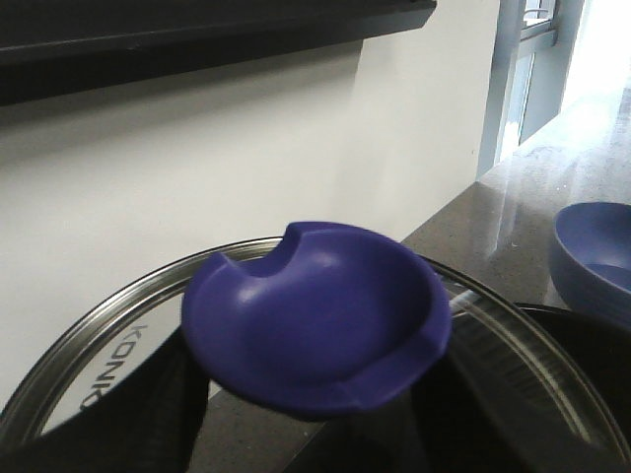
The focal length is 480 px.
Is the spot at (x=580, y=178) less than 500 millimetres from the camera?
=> no
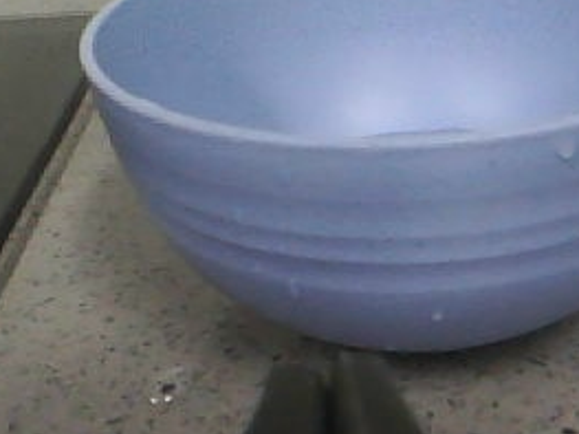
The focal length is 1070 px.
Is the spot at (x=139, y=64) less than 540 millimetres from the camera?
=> yes
